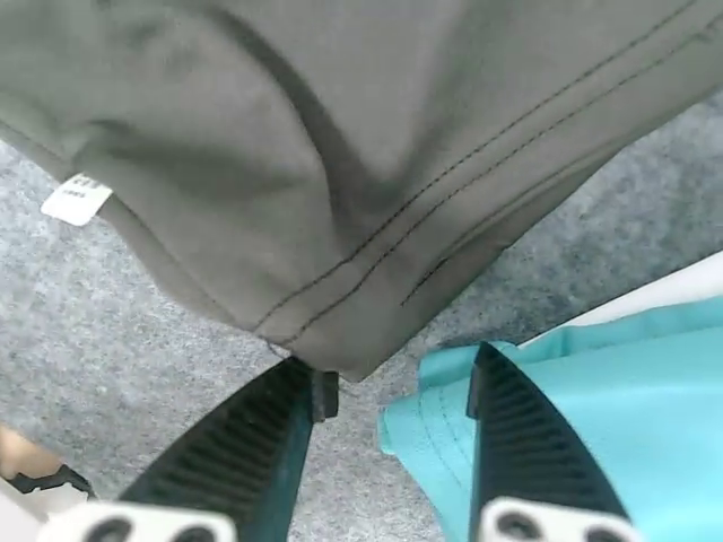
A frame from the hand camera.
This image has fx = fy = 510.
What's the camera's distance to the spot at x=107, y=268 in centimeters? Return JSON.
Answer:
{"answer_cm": 16.7}
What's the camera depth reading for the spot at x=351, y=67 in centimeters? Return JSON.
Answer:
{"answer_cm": 13.0}
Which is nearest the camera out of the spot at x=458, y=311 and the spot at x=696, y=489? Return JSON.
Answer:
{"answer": "spot at x=696, y=489"}
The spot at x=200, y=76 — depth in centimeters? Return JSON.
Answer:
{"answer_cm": 13.1}
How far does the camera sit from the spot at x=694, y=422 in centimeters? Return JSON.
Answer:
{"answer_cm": 12.9}
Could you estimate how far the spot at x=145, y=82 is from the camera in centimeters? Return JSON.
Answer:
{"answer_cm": 13.2}
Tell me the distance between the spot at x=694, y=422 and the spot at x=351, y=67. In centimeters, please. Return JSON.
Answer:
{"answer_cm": 12.5}
